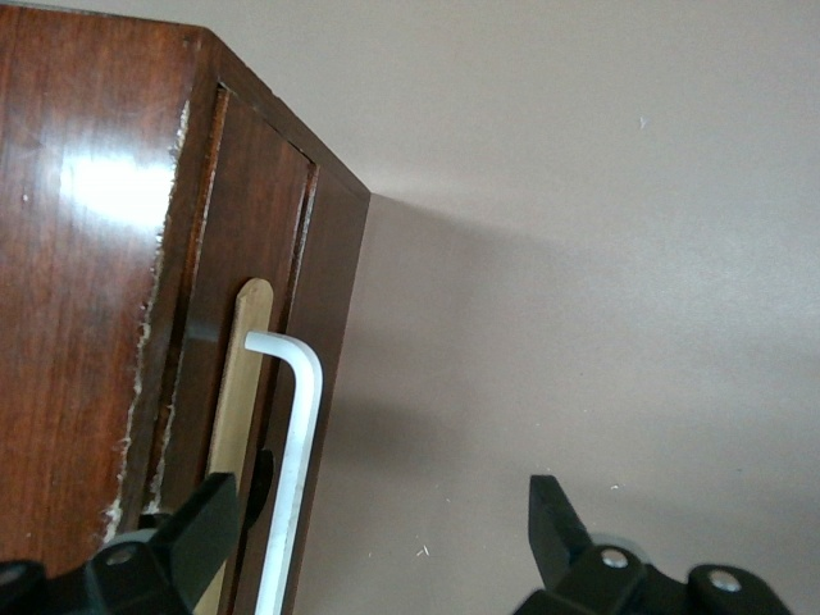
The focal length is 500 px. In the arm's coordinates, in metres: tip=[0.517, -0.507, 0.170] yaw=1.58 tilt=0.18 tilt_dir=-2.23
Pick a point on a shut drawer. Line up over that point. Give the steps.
Shut drawer: at (256, 320)
Where the gripper would land: (436, 408)
Gap right in the image ≈ -0.056 m
Gap up in the image ≈ 0.061 m
Image right, in the arm's axes = (cos(yaw), sin(yaw)) = (cos(1.58), sin(1.58)) = (-0.009, 1.000)
Image up, in the arm's axes = (-sin(yaw), cos(yaw)) = (-1.000, -0.009)
Move = gap right × image right + gap up × image up = -0.056 × (-0.009, 1.000) + 0.061 × (-1.000, -0.009) = (-0.060, -0.057) m
Target = tip + move = (0.517, -0.507) + (-0.060, -0.057) = (0.457, -0.564) m
Length of the move = √((-0.060)² + (-0.057)²) = 0.083 m
Already lined up (within 0.02 m)? 0.083 ≥ 0.02, so no
